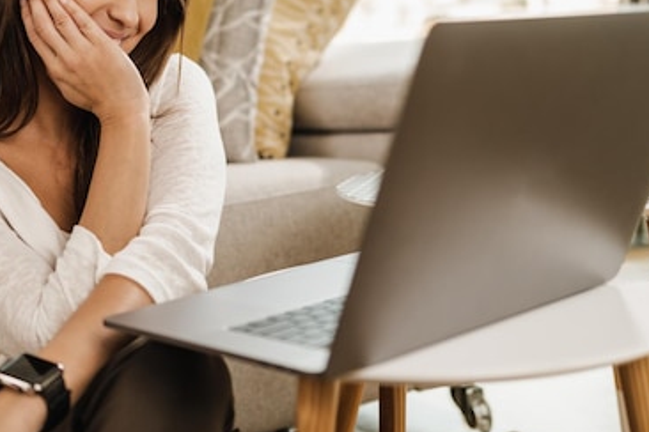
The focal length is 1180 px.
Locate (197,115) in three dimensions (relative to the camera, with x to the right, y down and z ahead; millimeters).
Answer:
(-145, -115, 1351)

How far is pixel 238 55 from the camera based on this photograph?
209cm

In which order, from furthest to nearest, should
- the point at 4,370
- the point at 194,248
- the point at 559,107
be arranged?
the point at 194,248 → the point at 4,370 → the point at 559,107

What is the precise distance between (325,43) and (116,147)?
1148mm

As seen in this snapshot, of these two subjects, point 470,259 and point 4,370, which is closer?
point 470,259

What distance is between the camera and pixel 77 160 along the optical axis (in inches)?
53.0

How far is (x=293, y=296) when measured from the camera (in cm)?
95

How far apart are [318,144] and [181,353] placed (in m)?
1.29

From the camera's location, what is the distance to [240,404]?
5.90 feet

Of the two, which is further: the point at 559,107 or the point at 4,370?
the point at 4,370

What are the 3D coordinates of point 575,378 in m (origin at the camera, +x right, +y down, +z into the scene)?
(0.49, 0.32, 2.36)

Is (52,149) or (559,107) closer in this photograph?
(559,107)

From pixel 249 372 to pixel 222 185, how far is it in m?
0.57

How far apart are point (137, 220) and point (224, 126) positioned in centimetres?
88

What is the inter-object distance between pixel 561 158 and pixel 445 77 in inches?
6.9

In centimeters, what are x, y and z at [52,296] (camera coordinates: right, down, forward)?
(-25, 8, 110)

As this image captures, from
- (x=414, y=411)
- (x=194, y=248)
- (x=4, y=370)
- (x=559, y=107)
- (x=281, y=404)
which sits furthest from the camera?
(x=414, y=411)

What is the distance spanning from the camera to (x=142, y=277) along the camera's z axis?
1079mm

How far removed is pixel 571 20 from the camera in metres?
0.76

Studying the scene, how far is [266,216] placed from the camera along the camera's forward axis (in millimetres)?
1793

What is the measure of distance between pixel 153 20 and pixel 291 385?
2.40 feet

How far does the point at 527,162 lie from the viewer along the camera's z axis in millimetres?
799

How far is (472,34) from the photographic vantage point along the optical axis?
683 mm
